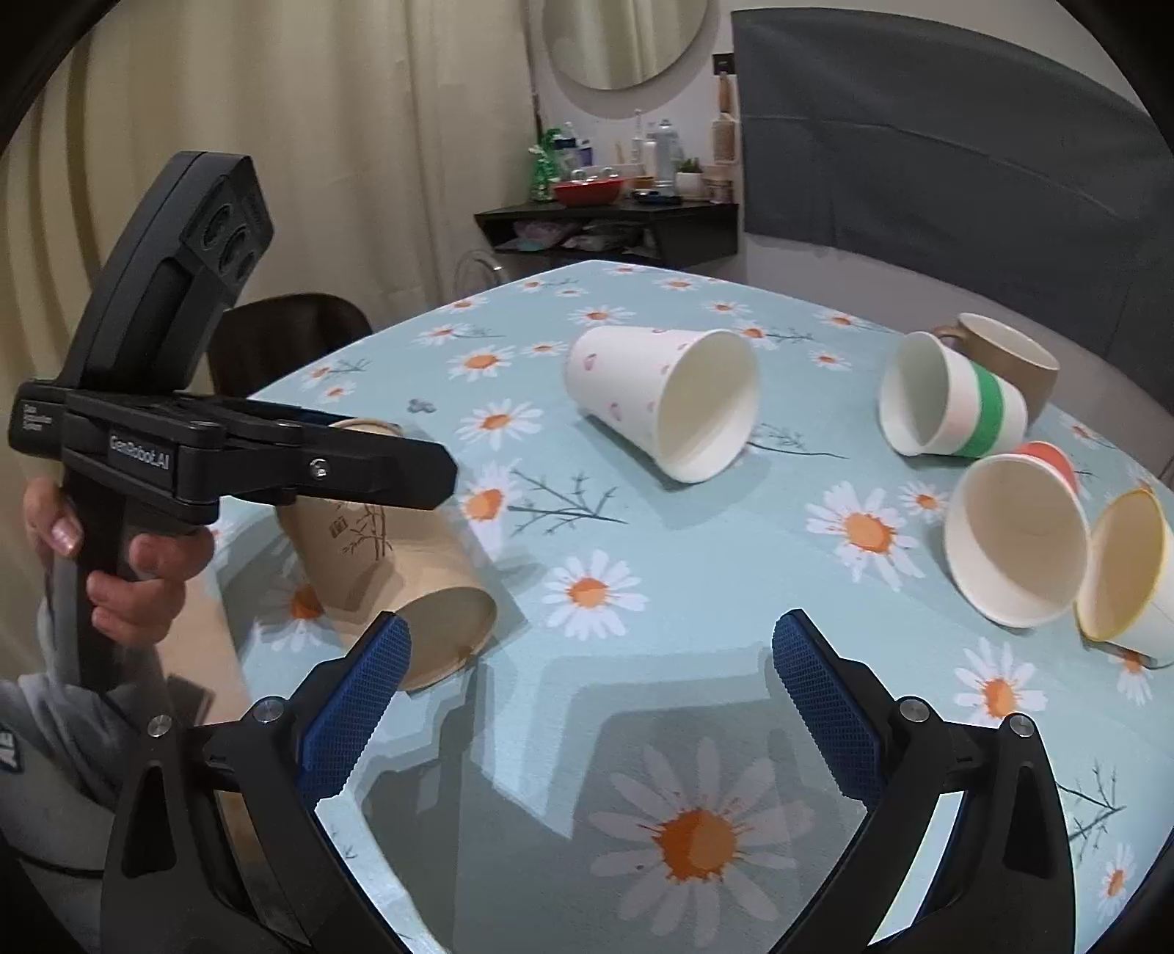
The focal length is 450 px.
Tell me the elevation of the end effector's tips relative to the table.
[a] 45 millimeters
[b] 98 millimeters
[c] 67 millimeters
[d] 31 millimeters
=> d
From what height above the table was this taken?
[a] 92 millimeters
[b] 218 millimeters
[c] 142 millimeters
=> c
